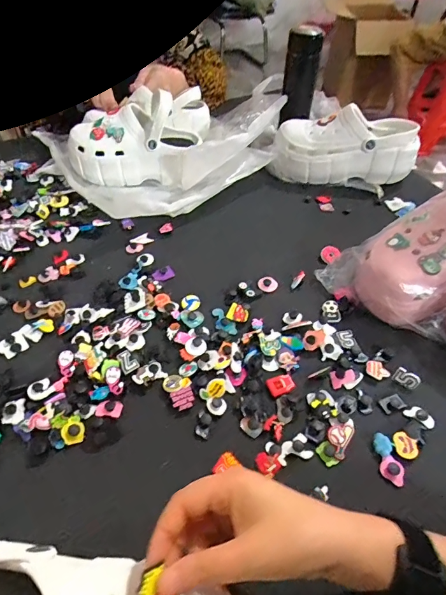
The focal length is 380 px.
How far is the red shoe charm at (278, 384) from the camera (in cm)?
42.2
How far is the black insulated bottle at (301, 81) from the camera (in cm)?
72.9
